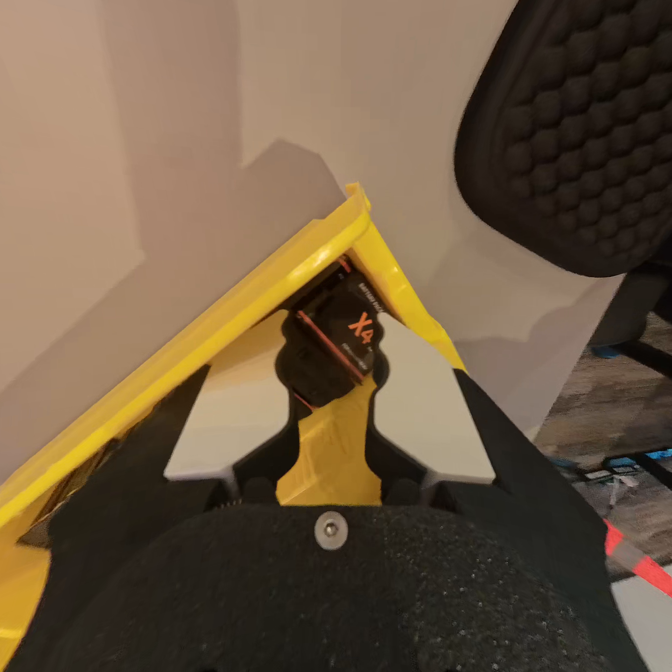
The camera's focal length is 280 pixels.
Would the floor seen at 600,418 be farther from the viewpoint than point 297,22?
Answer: yes
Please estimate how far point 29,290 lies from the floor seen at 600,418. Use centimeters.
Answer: roughly 224.5 centimeters
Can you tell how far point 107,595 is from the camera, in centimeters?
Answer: roughly 4.1 centimeters
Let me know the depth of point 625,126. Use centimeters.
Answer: roughly 15.3 centimeters
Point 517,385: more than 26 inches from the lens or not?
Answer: no
